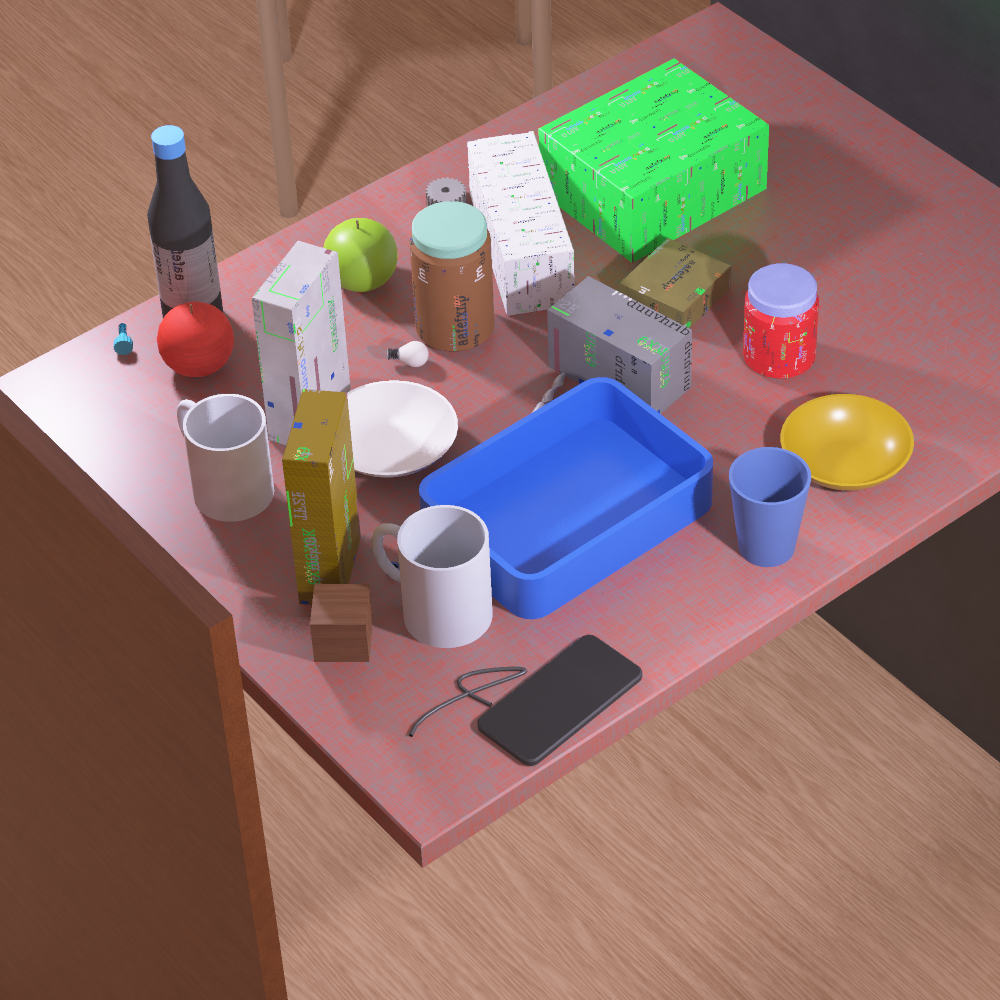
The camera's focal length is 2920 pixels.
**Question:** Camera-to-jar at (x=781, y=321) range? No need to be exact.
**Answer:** 2.7 meters

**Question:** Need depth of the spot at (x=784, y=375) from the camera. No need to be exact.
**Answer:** 2.8 meters

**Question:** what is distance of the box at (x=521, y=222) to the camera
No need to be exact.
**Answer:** 2.9 meters

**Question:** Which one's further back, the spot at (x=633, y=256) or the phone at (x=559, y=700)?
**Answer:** the spot at (x=633, y=256)

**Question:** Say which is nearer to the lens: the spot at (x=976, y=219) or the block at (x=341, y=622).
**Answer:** the block at (x=341, y=622)

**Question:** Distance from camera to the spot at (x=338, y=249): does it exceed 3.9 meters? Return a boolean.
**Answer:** false

